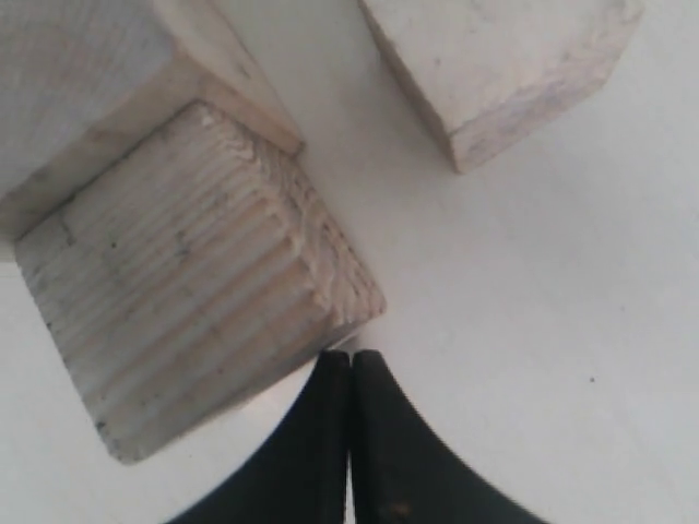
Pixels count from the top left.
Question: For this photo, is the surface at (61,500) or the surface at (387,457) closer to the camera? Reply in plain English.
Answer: I'd say the surface at (387,457).

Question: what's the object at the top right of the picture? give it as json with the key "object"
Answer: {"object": "wooden block"}

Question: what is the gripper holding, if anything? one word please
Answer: nothing

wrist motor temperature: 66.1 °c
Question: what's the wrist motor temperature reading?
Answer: 66.1 °c

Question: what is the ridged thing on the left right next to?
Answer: it's right next to another wooden block in the top left.

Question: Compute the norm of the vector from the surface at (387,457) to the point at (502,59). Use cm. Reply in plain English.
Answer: ~6.6 cm

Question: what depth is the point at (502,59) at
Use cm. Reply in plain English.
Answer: About 9.0 cm from the camera.

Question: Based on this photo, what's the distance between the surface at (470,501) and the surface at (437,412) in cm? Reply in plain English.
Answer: Roughly 6.5 cm.

